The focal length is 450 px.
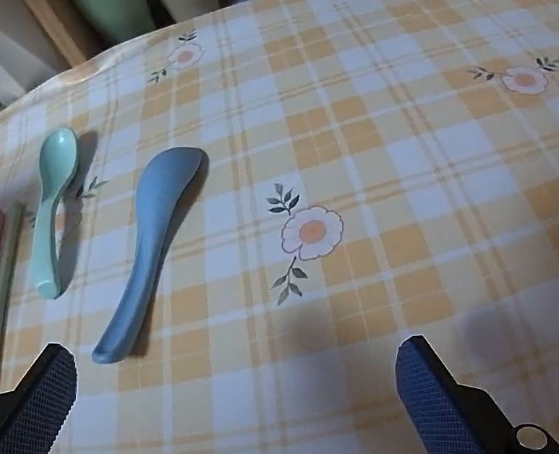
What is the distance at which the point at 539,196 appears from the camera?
19.1cm

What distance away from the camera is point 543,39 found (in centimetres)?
25.6

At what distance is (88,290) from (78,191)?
0.306 feet

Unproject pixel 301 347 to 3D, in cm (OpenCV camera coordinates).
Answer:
(1.0, 5.0, 18.3)

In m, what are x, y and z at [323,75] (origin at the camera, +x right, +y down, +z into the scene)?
(0.031, -0.102, 0.290)

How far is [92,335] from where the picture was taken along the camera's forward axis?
21.6 centimetres

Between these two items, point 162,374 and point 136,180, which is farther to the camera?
point 136,180

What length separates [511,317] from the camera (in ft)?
0.534

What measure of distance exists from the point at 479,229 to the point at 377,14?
0.214m

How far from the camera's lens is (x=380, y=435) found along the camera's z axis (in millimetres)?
152

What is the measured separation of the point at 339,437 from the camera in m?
0.156

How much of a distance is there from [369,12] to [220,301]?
0.260m

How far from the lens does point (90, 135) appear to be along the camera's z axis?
1.107 ft

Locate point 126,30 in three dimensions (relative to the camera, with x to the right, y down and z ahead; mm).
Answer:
(-153, -205, 410)

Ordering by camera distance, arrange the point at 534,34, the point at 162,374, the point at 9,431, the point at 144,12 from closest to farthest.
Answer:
the point at 9,431
the point at 162,374
the point at 534,34
the point at 144,12

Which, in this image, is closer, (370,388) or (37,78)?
(370,388)

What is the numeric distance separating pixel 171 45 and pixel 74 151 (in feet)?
0.448

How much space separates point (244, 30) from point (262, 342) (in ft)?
0.921

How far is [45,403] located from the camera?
8.8 centimetres

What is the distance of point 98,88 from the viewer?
366 millimetres

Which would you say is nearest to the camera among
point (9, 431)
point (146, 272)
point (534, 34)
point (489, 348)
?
point (9, 431)

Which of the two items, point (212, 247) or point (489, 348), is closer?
point (489, 348)

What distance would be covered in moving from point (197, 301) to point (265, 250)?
41 millimetres
